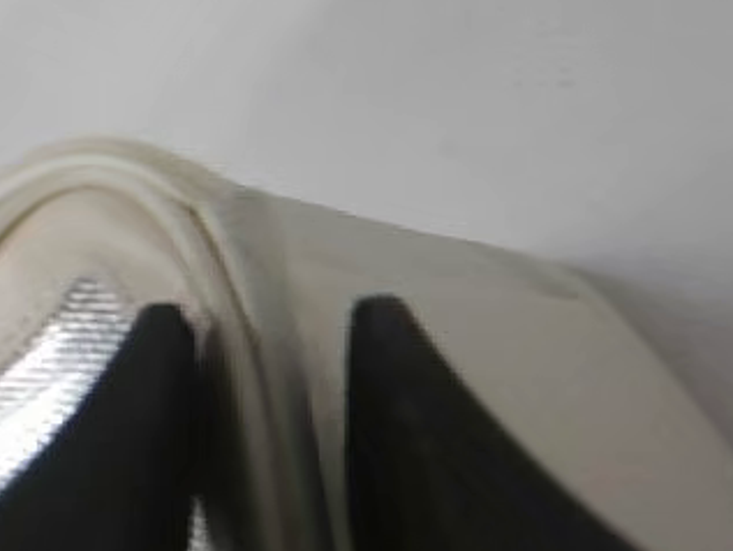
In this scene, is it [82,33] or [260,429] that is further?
[82,33]

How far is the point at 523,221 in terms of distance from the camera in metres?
0.260

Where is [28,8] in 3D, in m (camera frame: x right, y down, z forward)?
(-0.113, -0.089, 0.368)

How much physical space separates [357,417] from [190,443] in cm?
1.6

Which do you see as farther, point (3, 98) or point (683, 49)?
point (3, 98)

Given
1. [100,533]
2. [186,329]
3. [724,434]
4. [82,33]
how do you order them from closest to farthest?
[100,533] → [186,329] → [724,434] → [82,33]

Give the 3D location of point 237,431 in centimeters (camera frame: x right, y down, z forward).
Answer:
(-1.3, 1.5, 11.4)

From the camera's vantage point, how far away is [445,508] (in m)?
0.083

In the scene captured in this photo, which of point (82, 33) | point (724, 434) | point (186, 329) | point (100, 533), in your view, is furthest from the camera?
point (82, 33)

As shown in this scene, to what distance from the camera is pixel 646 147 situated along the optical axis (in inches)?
9.66

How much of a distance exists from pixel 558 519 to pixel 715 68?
0.178 meters

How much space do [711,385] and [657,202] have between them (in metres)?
0.038

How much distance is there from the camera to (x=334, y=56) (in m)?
0.295

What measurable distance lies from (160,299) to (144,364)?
3.0 centimetres

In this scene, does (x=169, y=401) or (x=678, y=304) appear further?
(x=678, y=304)

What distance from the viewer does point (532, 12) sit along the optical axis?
0.861 ft

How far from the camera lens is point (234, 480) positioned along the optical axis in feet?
0.370

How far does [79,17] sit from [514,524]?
1.008 feet

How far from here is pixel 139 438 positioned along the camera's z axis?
91 mm

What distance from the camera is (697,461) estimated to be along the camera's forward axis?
0.218 metres

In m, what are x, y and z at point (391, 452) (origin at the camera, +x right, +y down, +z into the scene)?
(0.002, 0.014, 0.093)

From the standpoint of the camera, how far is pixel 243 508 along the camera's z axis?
0.366 feet

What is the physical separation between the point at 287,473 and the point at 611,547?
0.041 metres
